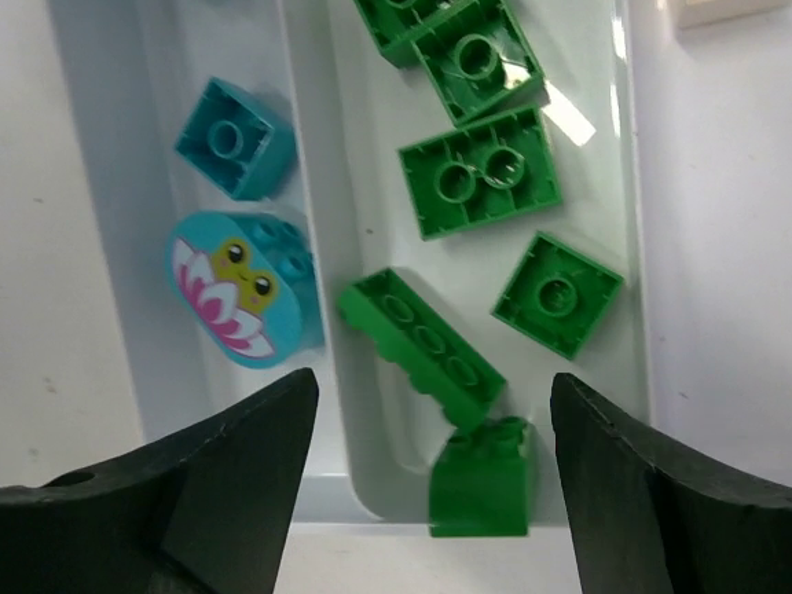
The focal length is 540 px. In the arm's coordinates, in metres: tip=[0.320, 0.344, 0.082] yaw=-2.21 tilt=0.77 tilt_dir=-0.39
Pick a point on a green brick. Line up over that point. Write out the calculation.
Green brick: at (481, 477)
Going straight down, the gripper lands at: (471, 347)
Offset right in the image ≈ 0.010 m
Offset up in the image ≈ -0.036 m
Image right, in the arm's axes = (cos(yaw), sin(yaw)) = (cos(-2.21), sin(-2.21)) = (-0.597, -0.803)
Image up, in the arm's axes = (-sin(yaw), cos(yaw)) = (0.803, -0.597)
Move = offset right × image right + offset up × image up = 0.010 × (-0.597, -0.803) + (-0.036) × (0.803, -0.597) = (-0.035, 0.013) m
New position = tip + move = (0.320, 0.344) + (-0.035, 0.013) = (0.285, 0.357) m
Length of the move = √((-0.035)² + 0.013²) = 0.037 m
Lined up before the move (within 0.02 m)? 0.037 ≥ 0.02, so no
